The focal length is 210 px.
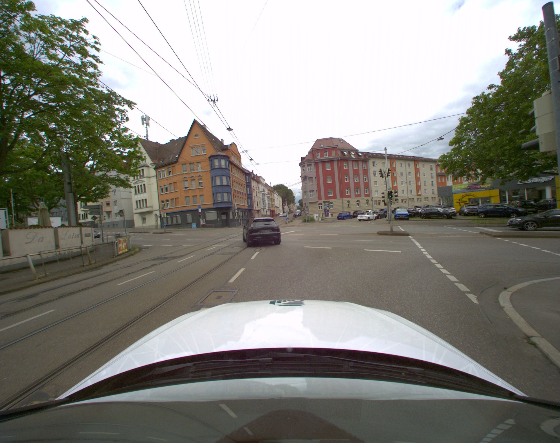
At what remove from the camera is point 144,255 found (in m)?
12.0

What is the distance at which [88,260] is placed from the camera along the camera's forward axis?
37.3 ft

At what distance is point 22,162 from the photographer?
1213 centimetres

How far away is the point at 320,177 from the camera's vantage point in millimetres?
53445

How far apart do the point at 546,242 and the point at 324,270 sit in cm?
1149

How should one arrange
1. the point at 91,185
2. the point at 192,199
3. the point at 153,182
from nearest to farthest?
the point at 91,185
the point at 192,199
the point at 153,182

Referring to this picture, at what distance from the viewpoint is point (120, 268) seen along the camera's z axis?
8.63 meters

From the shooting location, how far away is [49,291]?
5.97 metres

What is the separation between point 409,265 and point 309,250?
4.18m

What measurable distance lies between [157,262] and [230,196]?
3527 cm

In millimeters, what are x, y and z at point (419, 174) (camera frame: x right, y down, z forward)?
(43156, -14516, 66839)

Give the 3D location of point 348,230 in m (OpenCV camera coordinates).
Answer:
(5.81, 0.94, 18.76)

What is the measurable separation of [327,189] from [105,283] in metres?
50.7

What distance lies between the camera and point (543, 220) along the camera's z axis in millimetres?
14301

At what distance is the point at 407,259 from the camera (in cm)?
740

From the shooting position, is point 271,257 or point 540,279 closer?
point 540,279

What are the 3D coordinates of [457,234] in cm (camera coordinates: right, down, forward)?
(1120, 91, 1352)

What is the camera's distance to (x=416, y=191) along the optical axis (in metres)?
65.6

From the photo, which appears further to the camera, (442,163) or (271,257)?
(442,163)

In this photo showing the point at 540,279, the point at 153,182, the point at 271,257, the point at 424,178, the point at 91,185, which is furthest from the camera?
the point at 424,178

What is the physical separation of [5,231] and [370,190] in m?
60.1

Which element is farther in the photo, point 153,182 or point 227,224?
point 153,182

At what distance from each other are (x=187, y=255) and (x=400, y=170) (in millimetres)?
67202
